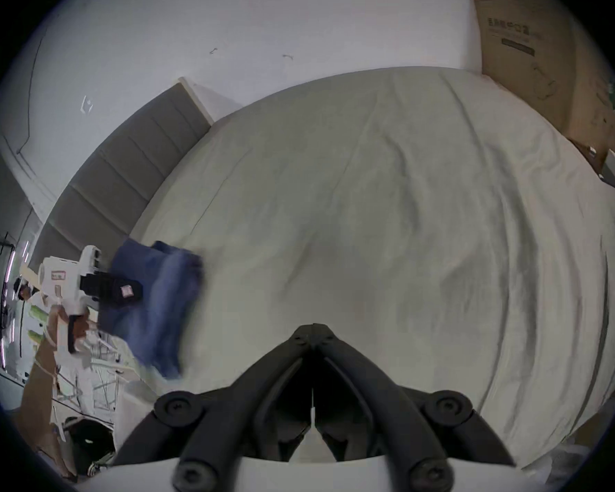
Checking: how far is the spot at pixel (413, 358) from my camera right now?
The depth is 5.2 inches.

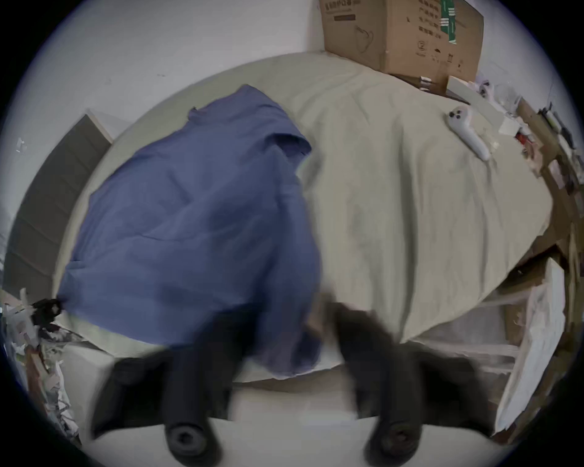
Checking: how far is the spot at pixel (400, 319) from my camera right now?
The depth is 4.1 inches.

